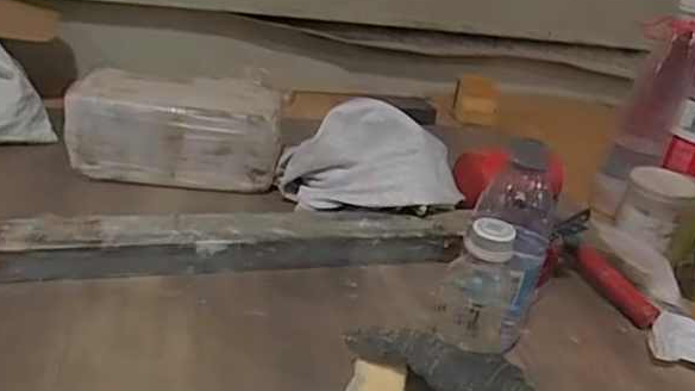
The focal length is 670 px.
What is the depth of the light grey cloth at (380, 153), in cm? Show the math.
Endpoints: (276, 181), (455, 181)
True span ≈ 20.3 cm
Span in the image = 455 - 276 = 179 px
Distance from the camera = focal length · true span / span in the image = 670 · 20.3 / 179 = 76.0 cm
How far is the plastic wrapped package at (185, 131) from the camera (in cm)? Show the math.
Endpoints: (63, 120), (281, 141)
True span ≈ 25.8 cm
Span in the image = √((281 - 63)² + (141 - 120)²) = 219 px
Distance from the camera = focal length · true span / span in the image = 670 · 25.8 / 219 = 78.9 cm
